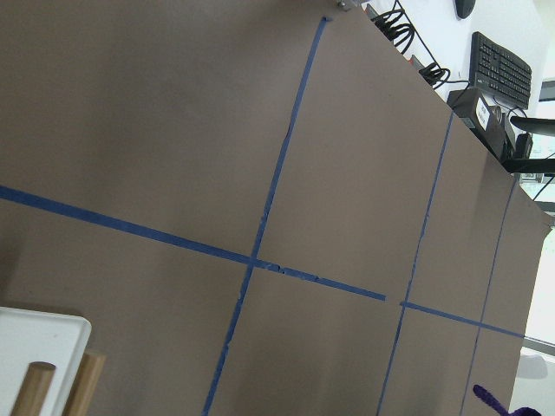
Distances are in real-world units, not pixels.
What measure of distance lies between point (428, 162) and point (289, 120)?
1.224ft

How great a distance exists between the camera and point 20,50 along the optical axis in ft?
1.046

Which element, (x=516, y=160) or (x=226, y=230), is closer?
(x=226, y=230)

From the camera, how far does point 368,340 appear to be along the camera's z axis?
68.7cm

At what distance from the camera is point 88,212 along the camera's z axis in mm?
364

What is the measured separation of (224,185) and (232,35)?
0.168m

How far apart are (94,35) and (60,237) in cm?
18.1

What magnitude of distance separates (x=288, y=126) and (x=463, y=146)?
519 mm

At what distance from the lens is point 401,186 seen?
0.713 m

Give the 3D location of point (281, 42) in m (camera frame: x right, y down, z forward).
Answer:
(0.004, -0.208, 0.499)

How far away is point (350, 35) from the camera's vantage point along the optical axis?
1.922 ft

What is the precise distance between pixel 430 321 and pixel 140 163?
692 mm

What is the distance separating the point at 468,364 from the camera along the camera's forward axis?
1.003m

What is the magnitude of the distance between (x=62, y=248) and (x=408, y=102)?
1.926 feet

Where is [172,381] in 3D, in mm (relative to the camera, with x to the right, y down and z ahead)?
(-115, 186, 437)

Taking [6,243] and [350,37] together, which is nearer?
[6,243]

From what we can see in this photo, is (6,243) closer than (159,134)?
Yes

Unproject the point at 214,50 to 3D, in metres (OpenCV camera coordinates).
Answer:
(-0.069, -0.173, 0.437)

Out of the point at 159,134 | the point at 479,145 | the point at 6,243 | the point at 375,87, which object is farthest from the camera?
the point at 479,145

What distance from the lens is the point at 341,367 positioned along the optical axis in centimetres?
64.2

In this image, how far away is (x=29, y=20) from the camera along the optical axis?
1.053 feet

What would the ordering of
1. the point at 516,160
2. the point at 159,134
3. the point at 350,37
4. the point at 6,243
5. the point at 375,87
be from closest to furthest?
the point at 6,243, the point at 159,134, the point at 350,37, the point at 375,87, the point at 516,160

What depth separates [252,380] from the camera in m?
0.516
